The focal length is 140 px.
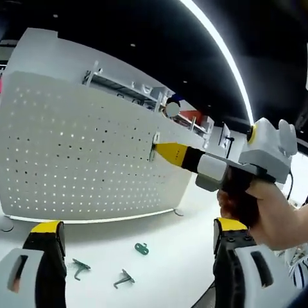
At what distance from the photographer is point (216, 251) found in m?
0.074

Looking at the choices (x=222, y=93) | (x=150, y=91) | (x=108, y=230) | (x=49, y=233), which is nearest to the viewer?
(x=49, y=233)

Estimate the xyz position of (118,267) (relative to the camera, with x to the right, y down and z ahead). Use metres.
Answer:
(-0.074, 0.269, 0.229)

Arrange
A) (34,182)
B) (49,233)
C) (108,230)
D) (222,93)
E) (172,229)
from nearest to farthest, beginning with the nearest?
1. (49,233)
2. (34,182)
3. (108,230)
4. (172,229)
5. (222,93)

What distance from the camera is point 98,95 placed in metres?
0.268

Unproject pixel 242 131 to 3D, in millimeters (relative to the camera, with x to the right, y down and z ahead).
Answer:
(3717, -934, 4767)

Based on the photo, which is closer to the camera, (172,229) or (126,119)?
(126,119)

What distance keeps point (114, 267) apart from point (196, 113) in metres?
4.840

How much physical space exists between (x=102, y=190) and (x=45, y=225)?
28.9cm

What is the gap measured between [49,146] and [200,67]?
3096mm

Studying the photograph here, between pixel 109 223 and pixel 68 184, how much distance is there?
0.199 metres

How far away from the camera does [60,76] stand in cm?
177.9

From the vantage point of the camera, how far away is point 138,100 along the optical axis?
10.422 feet

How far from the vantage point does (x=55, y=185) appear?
0.258 m

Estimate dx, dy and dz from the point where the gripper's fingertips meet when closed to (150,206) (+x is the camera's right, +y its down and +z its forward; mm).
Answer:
(6, 149, 381)

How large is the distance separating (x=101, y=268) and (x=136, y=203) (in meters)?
0.263

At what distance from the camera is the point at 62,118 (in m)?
0.233

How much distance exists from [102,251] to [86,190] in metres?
0.172

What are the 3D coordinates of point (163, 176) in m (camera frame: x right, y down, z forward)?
(0.034, 0.080, 0.491)

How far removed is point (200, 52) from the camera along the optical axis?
6.261 feet

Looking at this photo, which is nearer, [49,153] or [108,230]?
[49,153]

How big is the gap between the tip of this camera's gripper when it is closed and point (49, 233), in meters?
0.081

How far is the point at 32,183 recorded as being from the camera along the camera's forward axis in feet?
0.709

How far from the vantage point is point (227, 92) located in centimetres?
294.0

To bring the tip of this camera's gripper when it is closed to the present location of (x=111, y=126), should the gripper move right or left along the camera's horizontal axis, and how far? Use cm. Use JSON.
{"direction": "left", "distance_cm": 8.5}

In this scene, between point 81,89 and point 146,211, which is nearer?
point 81,89

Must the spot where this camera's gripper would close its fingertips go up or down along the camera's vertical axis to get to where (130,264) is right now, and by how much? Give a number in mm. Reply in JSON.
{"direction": "down", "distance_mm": 220}
